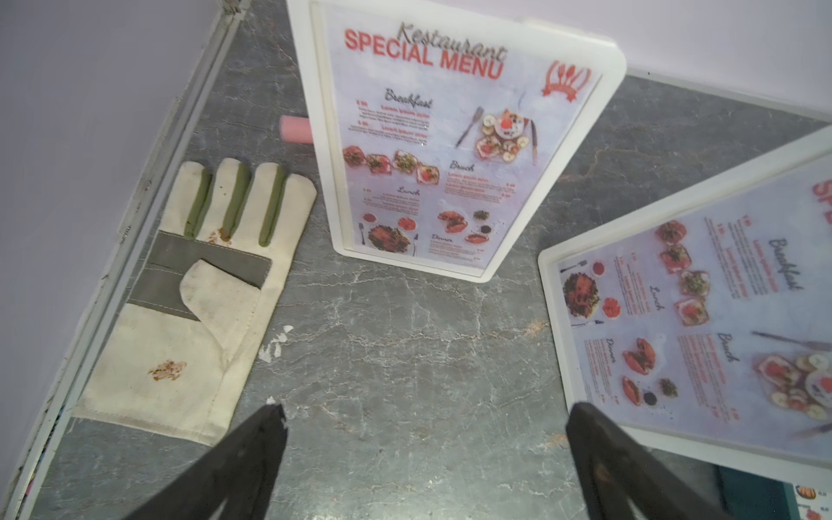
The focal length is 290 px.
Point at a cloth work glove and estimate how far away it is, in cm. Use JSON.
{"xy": [203, 292], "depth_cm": 28.7}
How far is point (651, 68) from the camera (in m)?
0.44
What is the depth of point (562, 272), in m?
0.29
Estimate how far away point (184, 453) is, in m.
0.26
